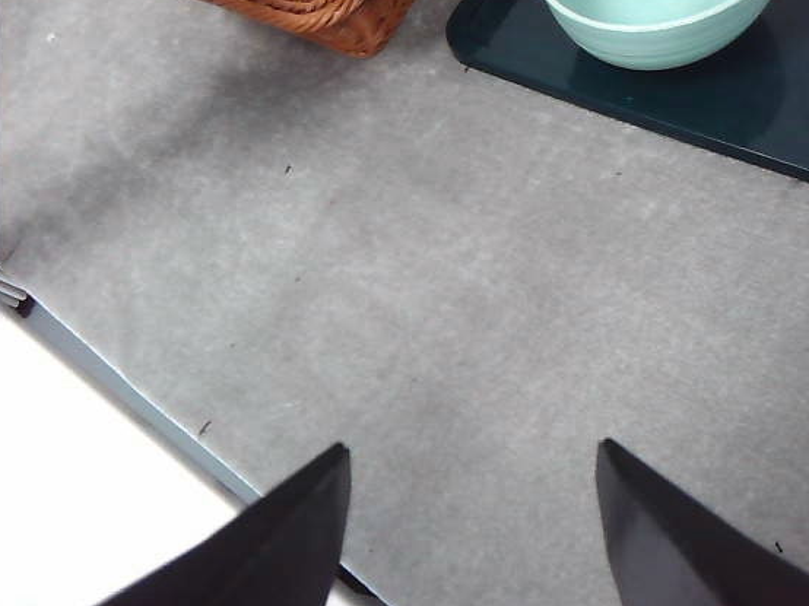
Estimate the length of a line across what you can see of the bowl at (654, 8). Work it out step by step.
Actual size ≈ 9.2 cm
Edge pixels: (551, 13), (761, 13)
Apparent size = 761 - 551 = 210 px
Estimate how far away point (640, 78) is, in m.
0.343
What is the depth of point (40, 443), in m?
0.373
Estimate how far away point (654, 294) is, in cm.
30.0
